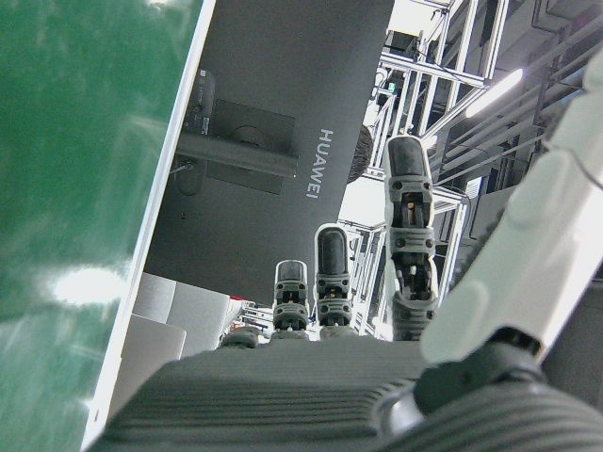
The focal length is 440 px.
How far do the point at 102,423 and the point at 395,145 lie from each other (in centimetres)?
20.7

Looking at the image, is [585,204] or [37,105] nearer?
[585,204]

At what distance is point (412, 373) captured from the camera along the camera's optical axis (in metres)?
0.081

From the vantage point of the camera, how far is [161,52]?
0.599ft

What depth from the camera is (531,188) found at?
0.239 ft

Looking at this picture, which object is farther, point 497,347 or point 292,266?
point 292,266

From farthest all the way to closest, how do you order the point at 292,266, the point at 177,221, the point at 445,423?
1. the point at 177,221
2. the point at 292,266
3. the point at 445,423

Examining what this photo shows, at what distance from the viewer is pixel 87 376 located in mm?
191

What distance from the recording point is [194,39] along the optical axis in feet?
0.739

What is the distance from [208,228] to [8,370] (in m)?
0.592

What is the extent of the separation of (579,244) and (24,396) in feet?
0.523

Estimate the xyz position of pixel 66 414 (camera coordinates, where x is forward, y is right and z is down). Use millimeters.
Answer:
(179, -97, 77)

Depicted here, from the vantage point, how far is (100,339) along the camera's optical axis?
196 millimetres

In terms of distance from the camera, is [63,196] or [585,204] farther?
[63,196]

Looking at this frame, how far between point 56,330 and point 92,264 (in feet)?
0.092

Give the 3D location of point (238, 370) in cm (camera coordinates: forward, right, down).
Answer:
(8.4, -1.2, 2.7)

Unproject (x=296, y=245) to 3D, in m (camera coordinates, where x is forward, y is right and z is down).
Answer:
(0.708, -0.010, 0.026)

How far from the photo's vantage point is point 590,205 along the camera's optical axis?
0.069 meters

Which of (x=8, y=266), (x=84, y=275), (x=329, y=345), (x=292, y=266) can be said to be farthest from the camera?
(x=292, y=266)

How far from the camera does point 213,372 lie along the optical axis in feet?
0.274

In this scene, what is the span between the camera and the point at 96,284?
6.92 inches

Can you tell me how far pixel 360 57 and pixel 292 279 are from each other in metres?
0.473
